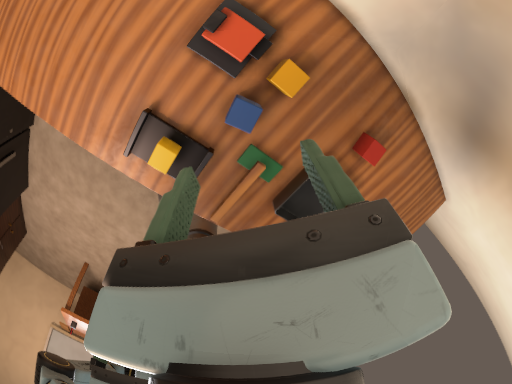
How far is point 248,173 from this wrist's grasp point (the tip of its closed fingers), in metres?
0.288

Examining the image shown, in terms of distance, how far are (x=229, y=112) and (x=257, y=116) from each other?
0.159ft

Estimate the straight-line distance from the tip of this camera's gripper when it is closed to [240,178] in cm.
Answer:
31.2

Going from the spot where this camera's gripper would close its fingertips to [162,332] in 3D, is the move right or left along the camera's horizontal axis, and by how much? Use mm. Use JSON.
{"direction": "left", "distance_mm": 18}

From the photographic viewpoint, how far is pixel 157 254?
0.220 ft

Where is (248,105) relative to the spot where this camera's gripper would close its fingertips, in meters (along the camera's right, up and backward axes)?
(-0.006, 0.125, -0.175)

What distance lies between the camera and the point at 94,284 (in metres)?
2.195

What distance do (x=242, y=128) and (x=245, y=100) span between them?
50 millimetres

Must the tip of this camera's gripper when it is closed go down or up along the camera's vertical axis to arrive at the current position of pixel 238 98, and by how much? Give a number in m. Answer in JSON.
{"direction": "up", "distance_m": 0.134}

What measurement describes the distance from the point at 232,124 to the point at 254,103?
0.185ft

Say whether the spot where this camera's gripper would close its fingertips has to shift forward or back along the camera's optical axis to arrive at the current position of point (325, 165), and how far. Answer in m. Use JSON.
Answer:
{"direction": "back", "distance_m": 0.043}

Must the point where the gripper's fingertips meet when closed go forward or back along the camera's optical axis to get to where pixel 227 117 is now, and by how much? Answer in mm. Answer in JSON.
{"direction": "forward", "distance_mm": 184}

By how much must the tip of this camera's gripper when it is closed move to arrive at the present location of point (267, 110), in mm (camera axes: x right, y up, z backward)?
(29, 138, -231)

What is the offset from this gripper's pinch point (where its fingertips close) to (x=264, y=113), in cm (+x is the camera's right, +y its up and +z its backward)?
(2.3, 13.3, -23.4)

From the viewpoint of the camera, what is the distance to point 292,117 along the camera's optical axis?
39.4 centimetres

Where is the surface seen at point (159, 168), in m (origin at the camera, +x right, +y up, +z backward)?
(-0.187, 0.046, -0.371)

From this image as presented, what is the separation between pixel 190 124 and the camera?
1.250ft

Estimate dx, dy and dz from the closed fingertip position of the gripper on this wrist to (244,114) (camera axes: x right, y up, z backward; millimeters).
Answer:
(-13, 111, -183)

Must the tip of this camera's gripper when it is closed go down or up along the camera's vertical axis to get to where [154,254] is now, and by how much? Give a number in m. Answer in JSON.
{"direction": "down", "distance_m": 0.043}

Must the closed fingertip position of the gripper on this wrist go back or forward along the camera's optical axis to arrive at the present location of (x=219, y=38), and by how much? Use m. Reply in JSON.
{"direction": "forward", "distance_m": 0.102}
